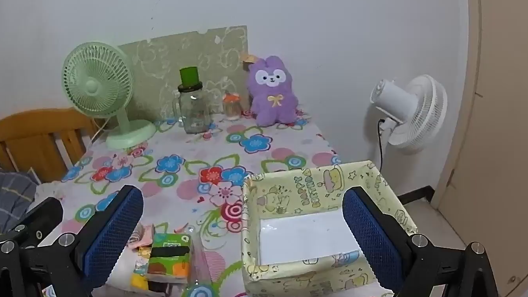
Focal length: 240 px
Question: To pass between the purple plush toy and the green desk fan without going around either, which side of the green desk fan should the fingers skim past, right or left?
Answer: right

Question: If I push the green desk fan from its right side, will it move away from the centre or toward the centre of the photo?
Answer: away from the centre

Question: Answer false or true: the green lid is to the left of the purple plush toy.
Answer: true

